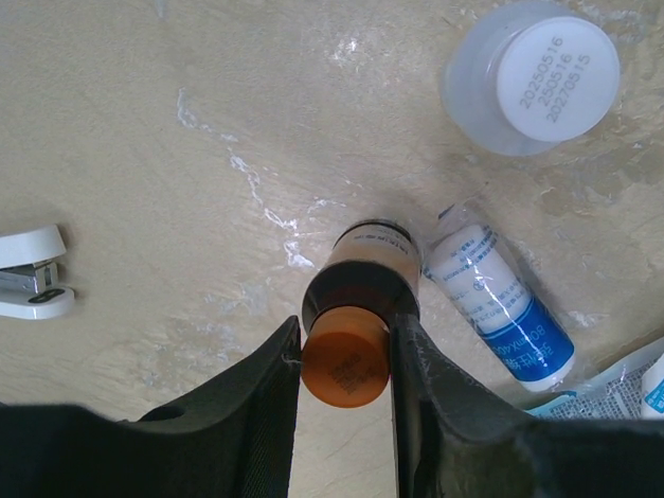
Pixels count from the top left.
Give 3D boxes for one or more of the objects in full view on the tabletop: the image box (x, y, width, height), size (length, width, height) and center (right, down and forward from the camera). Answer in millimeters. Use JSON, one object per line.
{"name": "white capped plastic bottle", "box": [441, 1, 180, 156], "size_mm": [37, 36, 100], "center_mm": [57, -54, 149]}

